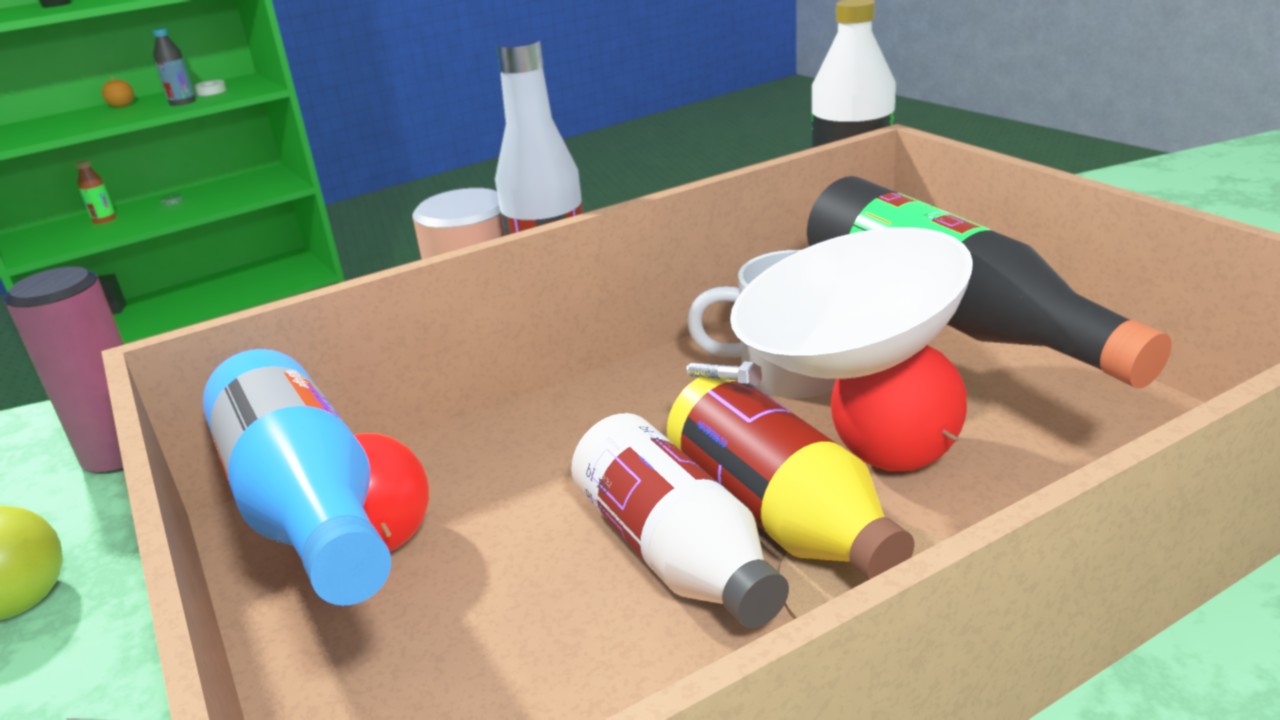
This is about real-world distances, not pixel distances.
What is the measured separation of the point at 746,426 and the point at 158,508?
0.944 feet

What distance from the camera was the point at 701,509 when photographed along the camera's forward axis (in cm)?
47.8

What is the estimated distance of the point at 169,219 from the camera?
2302mm

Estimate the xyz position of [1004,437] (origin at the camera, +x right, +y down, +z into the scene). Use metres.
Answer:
(0.227, 0.048, 0.603)

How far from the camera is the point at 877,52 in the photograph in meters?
0.780

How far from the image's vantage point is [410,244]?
11.126 feet

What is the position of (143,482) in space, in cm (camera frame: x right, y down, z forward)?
(-22.1, 5.5, 43.2)

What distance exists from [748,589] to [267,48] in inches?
89.22

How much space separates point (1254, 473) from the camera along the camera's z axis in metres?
0.444

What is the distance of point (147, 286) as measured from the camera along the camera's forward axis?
254.5 centimetres

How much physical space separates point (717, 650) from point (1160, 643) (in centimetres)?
20.8

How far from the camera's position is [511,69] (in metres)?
0.652

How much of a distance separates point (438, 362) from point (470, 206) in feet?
0.481

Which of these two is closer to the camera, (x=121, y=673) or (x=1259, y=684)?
(x=1259, y=684)

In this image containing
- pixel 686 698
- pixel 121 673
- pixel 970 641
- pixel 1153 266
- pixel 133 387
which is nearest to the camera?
pixel 686 698

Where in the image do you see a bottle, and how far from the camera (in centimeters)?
(678, 518), 47.9 centimeters

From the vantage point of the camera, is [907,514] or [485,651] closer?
[485,651]

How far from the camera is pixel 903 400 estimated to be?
536mm
